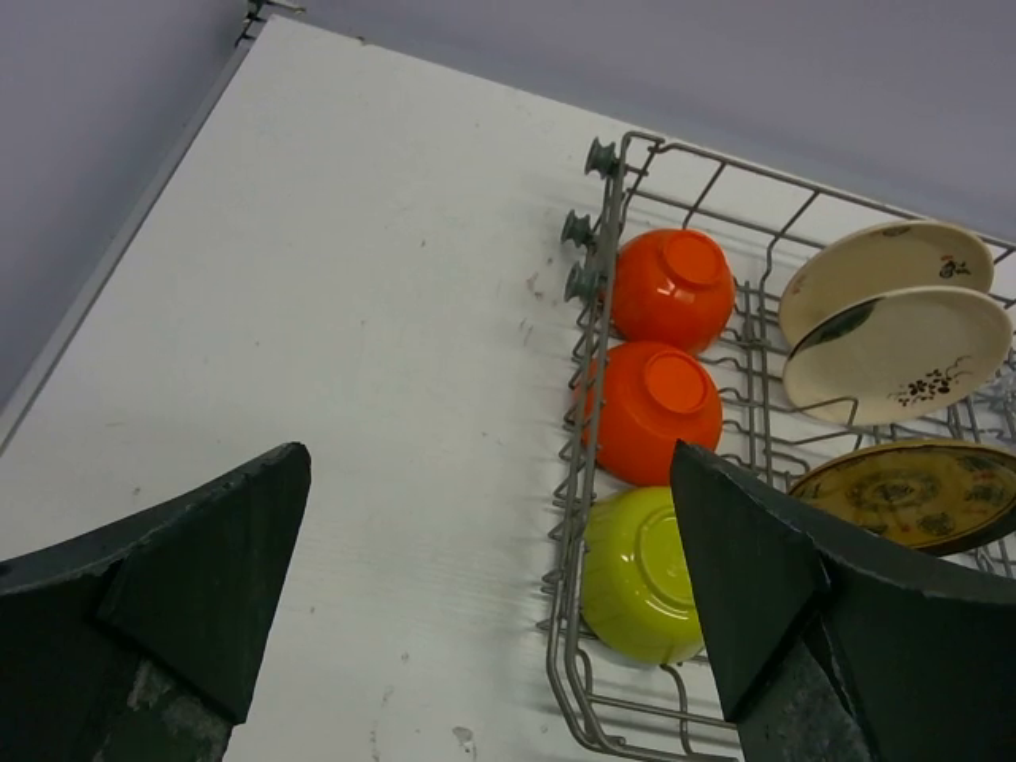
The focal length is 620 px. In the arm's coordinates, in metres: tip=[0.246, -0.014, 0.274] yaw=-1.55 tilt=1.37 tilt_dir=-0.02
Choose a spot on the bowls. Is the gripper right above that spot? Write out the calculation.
Bowls: at (654, 410)
Going straight down, the gripper lands at: (411, 640)
Error right in the image ≈ 0.144 m
Error up in the image ≈ 0.137 m
Image right, in the arm's axes = (cos(yaw), sin(yaw)) = (cos(-1.55), sin(-1.55)) = (0.021, -1.000)
Image up, in the arm's axes = (-sin(yaw), cos(yaw)) = (1.000, 0.021)
Move = error right · image right + error up · image up = 0.144 · (0.021, -1.000) + 0.137 · (1.000, 0.021) = (0.140, -0.141) m
Goal = tip + move = (0.246, -0.014) + (0.140, -0.141) = (0.386, -0.155) m
Length of the move = √(0.140² + (-0.141)²) = 0.199 m
Lined up (within 0.02 m)? 0.199 ≥ 0.02, so no
